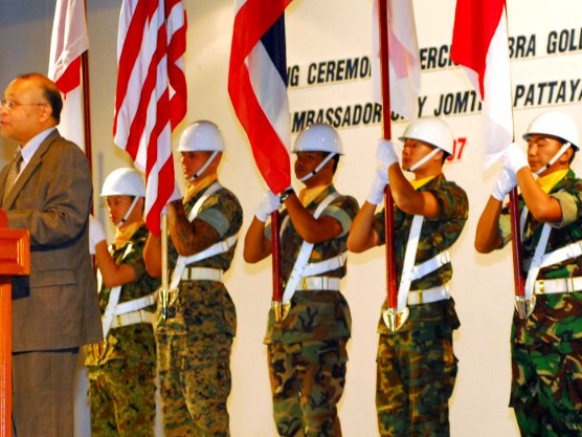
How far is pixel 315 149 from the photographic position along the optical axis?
42.3ft

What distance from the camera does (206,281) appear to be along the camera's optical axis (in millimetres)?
13441

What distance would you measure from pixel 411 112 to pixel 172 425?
2111 mm

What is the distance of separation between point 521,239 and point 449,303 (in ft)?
2.35

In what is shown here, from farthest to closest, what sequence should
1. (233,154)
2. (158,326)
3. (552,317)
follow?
(233,154) > (158,326) > (552,317)

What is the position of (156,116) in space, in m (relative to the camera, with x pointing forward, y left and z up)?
(13.13, 0.60, 0.45)

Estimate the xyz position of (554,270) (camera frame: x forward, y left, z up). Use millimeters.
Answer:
(11457, -1026, -204)

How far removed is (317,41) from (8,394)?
6795mm

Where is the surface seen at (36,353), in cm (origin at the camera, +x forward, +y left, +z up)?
(947, 82, -44)

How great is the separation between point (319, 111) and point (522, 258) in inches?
164

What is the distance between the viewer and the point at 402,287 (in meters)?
12.1

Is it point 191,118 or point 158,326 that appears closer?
point 158,326

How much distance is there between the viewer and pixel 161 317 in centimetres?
1351

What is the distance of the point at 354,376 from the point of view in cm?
1521

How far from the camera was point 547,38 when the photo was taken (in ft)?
46.4

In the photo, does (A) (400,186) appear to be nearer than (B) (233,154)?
Yes

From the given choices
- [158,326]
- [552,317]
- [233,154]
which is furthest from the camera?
[233,154]

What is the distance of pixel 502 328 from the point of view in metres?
14.3

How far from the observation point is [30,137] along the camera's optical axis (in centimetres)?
998

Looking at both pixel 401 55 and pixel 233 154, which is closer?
pixel 401 55

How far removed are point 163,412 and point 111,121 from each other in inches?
147

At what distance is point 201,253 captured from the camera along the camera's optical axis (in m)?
13.4

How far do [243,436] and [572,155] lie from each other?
177 inches
